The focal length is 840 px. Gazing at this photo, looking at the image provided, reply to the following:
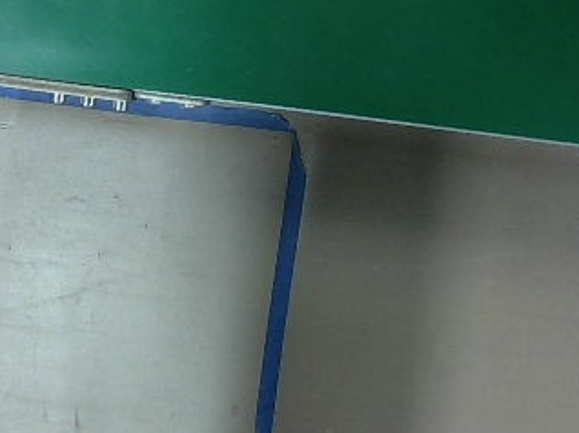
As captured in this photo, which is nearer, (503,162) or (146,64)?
(146,64)

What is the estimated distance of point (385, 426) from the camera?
1.590 feet

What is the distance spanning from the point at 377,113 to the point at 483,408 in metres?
0.199

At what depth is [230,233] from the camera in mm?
459

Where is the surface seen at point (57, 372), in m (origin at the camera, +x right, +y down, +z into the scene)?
(-0.130, 0.087, 0.466)

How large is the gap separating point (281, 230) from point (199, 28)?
0.133 m

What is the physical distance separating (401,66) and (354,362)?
0.178 meters

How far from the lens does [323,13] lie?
37.4cm

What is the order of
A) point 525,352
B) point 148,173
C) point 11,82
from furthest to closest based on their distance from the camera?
1. point 525,352
2. point 148,173
3. point 11,82

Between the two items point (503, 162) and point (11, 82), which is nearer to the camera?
point (11, 82)

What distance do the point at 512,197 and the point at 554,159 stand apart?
30mm

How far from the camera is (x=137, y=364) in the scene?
0.469 m

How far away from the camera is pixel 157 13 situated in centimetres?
36.8

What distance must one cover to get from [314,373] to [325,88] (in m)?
0.176

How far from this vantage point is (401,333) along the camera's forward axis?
47.5 centimetres

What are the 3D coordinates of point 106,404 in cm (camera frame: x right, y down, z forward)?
(-10.3, 10.6, 47.2)

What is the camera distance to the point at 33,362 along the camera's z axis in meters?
0.465

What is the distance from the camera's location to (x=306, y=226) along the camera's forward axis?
46.1cm

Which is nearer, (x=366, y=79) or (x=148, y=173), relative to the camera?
(x=366, y=79)

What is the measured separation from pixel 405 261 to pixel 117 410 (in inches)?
7.14

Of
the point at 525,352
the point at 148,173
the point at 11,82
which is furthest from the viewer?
the point at 525,352

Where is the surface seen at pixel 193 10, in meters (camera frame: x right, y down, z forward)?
(-0.042, -0.092, 0.369)

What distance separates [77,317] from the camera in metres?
0.462
